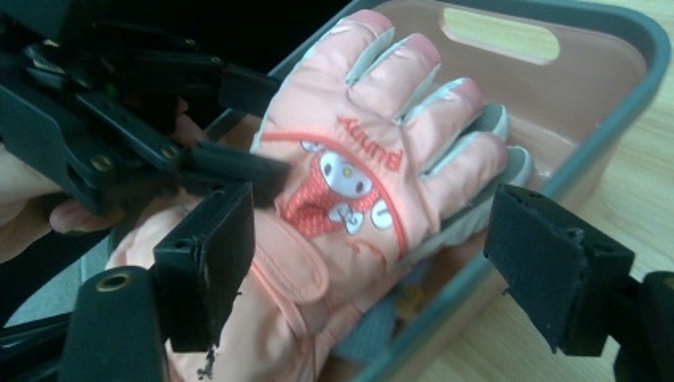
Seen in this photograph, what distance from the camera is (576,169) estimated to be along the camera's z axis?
0.409 feet

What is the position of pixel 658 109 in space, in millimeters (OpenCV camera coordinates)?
(197, -50, 210)

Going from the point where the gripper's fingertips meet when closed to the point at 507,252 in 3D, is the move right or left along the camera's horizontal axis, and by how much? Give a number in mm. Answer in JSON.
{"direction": "right", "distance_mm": 33}

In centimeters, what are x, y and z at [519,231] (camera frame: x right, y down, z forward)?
(4.2, 0.9, 8.0)

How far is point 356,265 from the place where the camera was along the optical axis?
151 mm

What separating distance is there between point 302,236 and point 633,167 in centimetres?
19.5

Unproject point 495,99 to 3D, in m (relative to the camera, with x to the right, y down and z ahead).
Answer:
(0.114, -0.065, 0.246)

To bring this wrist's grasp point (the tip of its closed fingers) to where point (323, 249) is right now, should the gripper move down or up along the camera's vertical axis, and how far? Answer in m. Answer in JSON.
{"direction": "down", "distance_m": 0.019}

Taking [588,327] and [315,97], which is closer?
[588,327]

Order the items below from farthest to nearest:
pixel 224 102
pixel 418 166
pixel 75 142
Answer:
pixel 224 102
pixel 418 166
pixel 75 142

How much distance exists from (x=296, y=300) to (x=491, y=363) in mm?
111

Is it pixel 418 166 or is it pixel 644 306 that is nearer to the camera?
pixel 644 306

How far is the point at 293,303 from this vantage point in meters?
0.140

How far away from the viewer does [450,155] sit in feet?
0.547

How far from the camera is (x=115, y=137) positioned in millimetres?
130

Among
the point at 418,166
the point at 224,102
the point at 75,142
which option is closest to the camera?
the point at 75,142

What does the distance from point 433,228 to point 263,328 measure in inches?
3.33

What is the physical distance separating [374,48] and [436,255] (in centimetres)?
12.4

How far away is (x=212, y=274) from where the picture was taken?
0.225ft

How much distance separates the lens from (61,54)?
0.140 meters

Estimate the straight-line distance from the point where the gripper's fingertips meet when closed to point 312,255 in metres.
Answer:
0.043

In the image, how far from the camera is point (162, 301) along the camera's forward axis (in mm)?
65

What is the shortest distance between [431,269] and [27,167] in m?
0.202

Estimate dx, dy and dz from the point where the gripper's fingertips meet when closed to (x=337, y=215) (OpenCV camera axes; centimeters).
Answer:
(-0.8, 0.5, 4.1)

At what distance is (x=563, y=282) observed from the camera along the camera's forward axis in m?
0.067

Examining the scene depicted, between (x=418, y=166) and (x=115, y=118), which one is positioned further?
(x=418, y=166)

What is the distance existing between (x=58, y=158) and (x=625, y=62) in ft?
0.787
